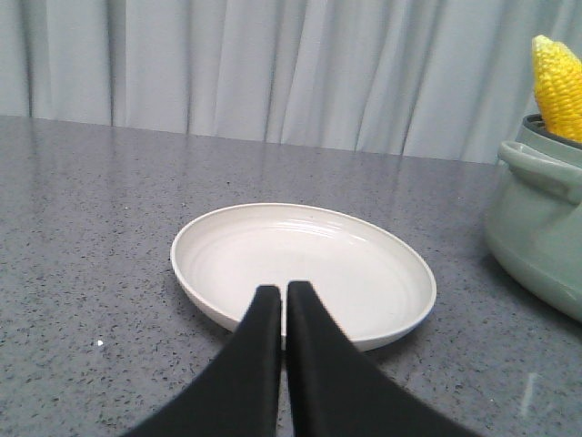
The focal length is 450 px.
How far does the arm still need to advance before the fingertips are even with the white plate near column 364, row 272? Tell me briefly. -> 0.223 m ahead.
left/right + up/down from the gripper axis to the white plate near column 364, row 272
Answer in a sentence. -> The gripper should go 0.071 m to the right and 0.121 m down.
